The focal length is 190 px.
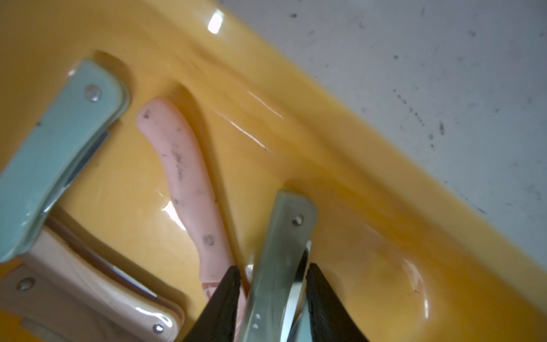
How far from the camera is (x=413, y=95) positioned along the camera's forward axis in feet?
0.295

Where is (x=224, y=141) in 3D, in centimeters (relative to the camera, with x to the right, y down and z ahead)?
(-2.2, -1.2, 9.2)

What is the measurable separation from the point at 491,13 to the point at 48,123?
0.195 meters

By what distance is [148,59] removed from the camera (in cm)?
8.7

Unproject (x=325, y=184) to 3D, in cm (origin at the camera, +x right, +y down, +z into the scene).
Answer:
(2.7, 0.7, 9.5)

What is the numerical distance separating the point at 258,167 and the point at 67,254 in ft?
0.344

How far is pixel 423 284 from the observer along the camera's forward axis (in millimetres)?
102

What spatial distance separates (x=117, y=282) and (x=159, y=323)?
30 mm

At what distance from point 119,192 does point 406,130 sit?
147mm

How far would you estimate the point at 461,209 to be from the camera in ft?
0.322

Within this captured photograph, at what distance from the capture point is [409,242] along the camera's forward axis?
0.099 meters

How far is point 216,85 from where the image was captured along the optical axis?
0.089m

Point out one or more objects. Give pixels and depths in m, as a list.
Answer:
- fruit knife (281, 251): 0.086 m

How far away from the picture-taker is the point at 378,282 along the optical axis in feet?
0.337

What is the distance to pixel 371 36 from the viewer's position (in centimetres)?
8.6
